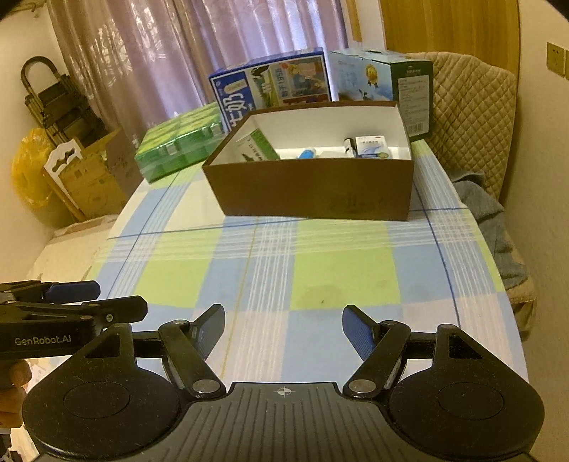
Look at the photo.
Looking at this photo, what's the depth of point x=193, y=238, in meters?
0.500
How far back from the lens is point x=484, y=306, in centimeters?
27.3
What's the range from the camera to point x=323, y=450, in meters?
0.038
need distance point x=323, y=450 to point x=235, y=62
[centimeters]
173.0
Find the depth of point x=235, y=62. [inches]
51.4
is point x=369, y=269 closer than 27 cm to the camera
no
